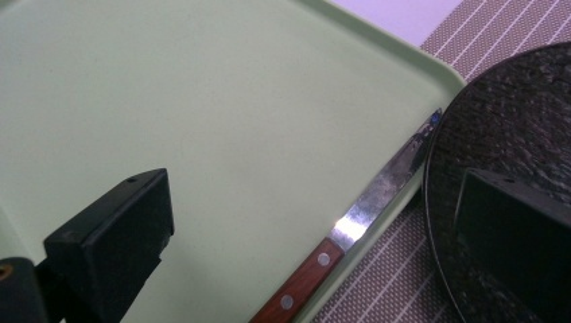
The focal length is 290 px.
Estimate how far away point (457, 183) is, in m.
0.147
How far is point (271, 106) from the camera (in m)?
0.198
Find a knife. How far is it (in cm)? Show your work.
Location: (284, 306)
Endpoints: (345, 215), (364, 231)
Span in the image = sqrt((364 - 345)**2 + (231 - 215)**2) = 25 px
Actual span ~ 1.3 cm
Distance from the camera = focal length * actual span / span in the image = 290 * 1.3 / 25 = 15.1 cm
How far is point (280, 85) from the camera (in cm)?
20.4
